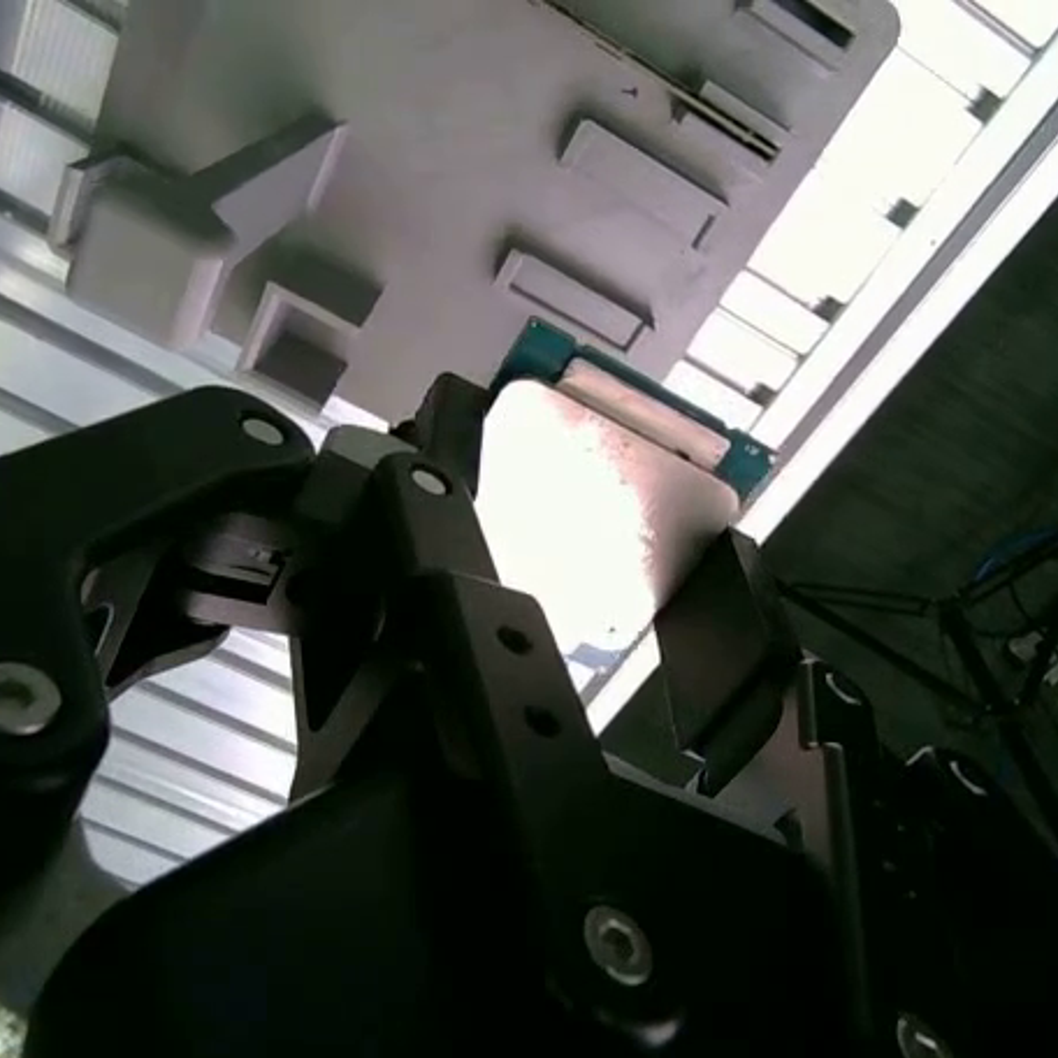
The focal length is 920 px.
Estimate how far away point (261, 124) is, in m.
0.308
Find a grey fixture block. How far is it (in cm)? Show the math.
Pixel: (597, 151)
Opposite edges: (571, 137), (711, 224)
Apparent size = √((711 - 571)² + (224 - 137)²) = 165 px
Real size ≈ 5.4 cm
Distance = focal length × real size / apparent size = 920 × 5.4 / 165 = 30.1 cm
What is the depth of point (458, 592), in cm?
9.2
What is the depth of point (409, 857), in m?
0.073
